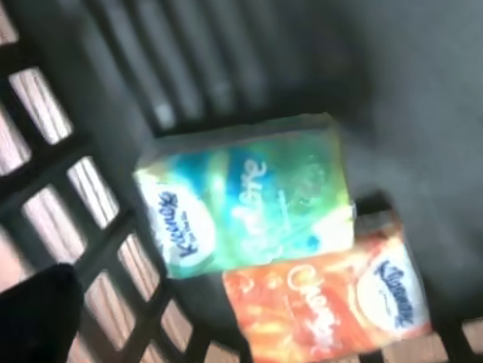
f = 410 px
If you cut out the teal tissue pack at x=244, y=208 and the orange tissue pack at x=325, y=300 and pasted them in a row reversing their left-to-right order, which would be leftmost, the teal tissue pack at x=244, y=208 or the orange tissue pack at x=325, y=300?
The orange tissue pack
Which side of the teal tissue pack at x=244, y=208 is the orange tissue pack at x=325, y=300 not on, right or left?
Left
